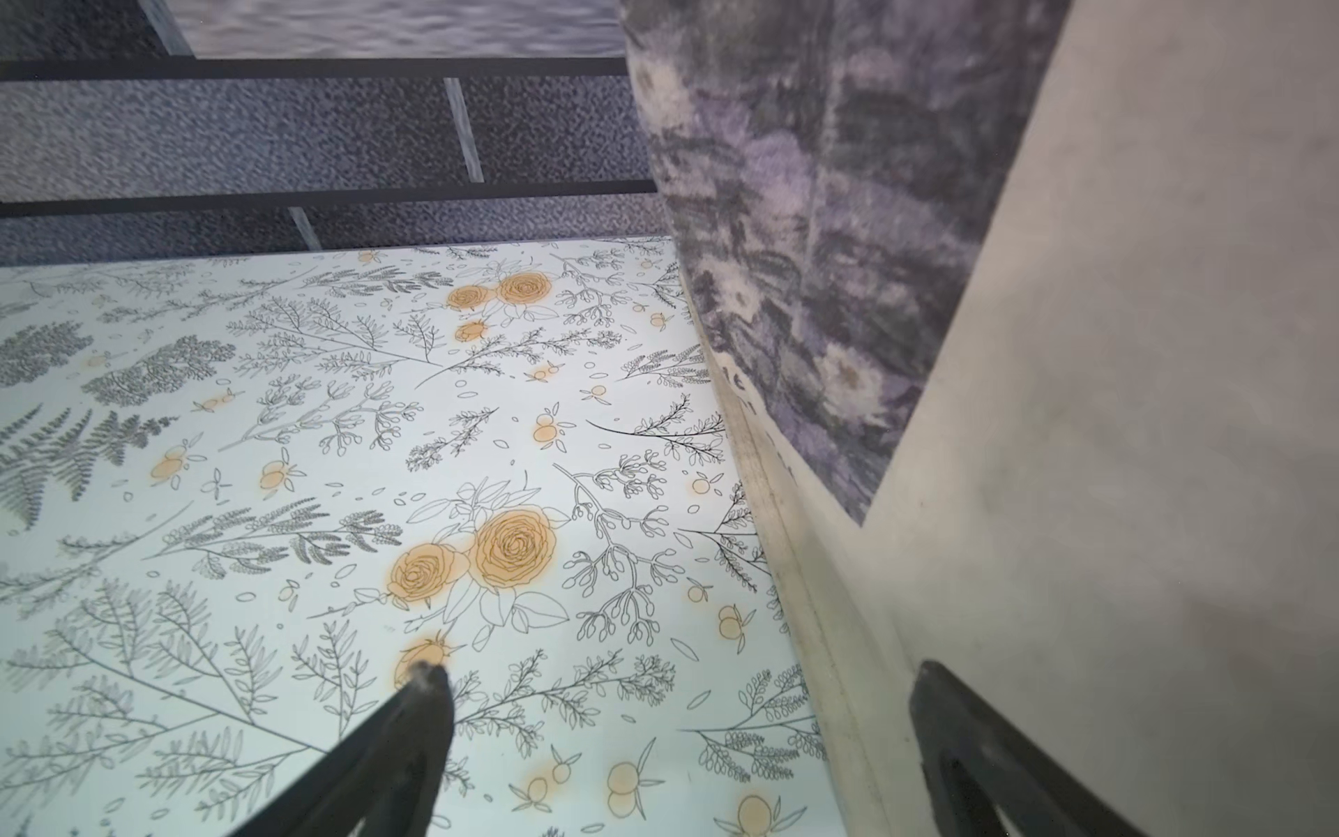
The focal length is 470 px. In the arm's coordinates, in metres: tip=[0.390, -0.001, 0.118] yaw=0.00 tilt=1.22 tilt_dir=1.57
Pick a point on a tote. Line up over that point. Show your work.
Tote: pixel (1086, 434)
Going straight down, the gripper lands at: (675, 779)
Offset right in the picture ~ 0.066 m
Offset up in the picture ~ 0.024 m
Picture right, in the arm's axes = (cos(yaw), sin(yaw)) = (cos(0.00), sin(0.00)) = (1.000, 0.000)
Picture up, in the arm's axes = (-sin(yaw), cos(yaw)) = (0.000, 1.000)
Move = offset right * picture right + offset up * picture up = 0.066 * (1.000, 0.000) + 0.024 * (0.000, 1.000) = (0.066, 0.024) m
New position = tip + move = (0.390, -0.001) + (0.066, 0.024) = (0.456, 0.023) m
Distance to move = sqrt(0.066**2 + 0.024**2) = 0.070 m
Lined up already (within 0.02 m)? 0.070 >= 0.02, so no
